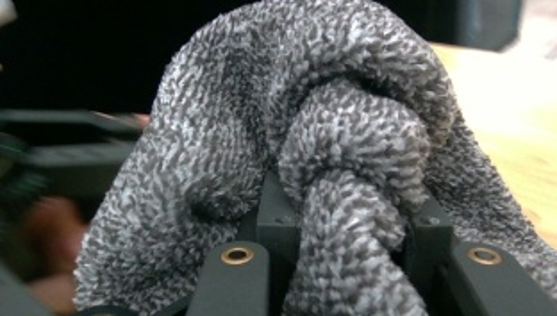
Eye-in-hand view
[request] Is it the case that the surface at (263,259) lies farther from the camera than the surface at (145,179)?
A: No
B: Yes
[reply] A
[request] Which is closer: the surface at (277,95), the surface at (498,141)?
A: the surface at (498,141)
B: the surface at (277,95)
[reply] B
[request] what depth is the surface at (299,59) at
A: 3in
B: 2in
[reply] A
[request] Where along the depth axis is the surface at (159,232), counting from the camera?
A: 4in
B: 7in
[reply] A
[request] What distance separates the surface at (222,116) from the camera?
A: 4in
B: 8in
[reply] A
